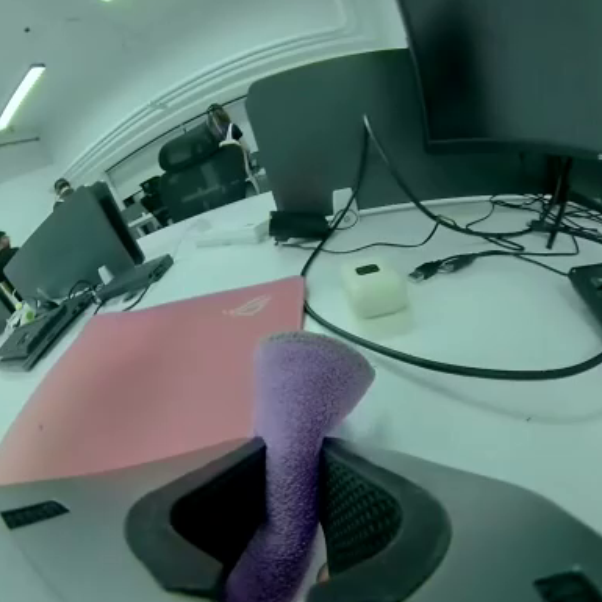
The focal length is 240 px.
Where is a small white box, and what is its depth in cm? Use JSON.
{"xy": [376, 288], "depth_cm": 18.4}
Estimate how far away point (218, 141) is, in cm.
88.7
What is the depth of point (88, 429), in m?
0.181
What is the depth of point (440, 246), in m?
0.253
